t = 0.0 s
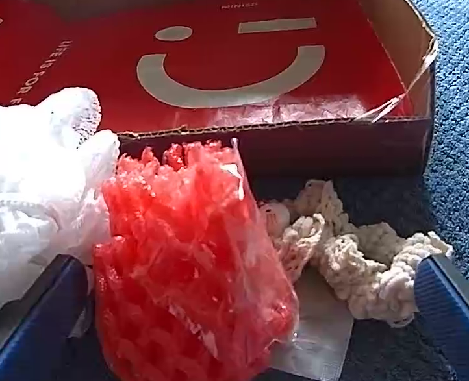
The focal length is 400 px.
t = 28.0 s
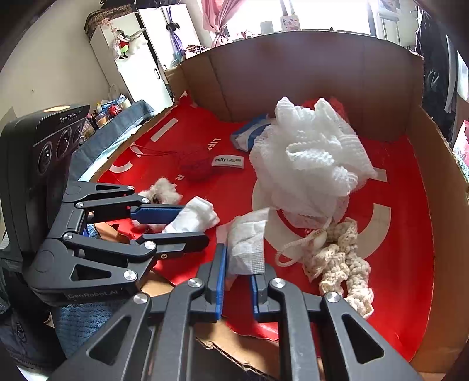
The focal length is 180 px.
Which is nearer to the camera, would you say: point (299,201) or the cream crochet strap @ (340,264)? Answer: The cream crochet strap @ (340,264)
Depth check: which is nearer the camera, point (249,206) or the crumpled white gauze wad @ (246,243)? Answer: The crumpled white gauze wad @ (246,243)
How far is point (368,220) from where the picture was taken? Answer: 4.8 inches
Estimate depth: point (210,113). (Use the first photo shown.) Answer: 9.0 inches
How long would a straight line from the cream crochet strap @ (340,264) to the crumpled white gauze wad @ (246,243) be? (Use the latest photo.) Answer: 2.3 inches
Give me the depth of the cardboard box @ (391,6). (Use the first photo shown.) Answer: 6.9 inches
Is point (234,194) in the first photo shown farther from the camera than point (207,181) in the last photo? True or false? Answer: False
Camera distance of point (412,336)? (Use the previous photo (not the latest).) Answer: 4.9 inches
